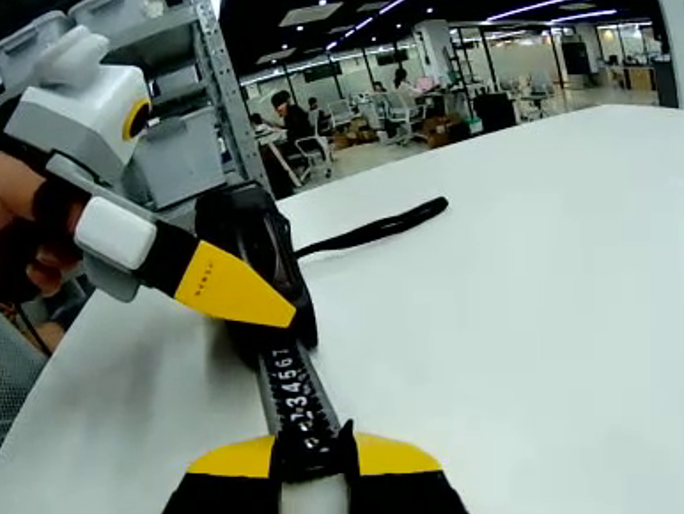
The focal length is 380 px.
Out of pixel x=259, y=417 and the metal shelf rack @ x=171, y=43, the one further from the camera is the metal shelf rack @ x=171, y=43.
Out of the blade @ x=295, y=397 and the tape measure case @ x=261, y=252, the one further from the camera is the tape measure case.
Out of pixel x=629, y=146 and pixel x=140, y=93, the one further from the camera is pixel x=629, y=146.
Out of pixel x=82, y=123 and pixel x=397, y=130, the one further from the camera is pixel x=397, y=130.
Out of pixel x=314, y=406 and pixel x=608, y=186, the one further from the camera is pixel x=608, y=186.
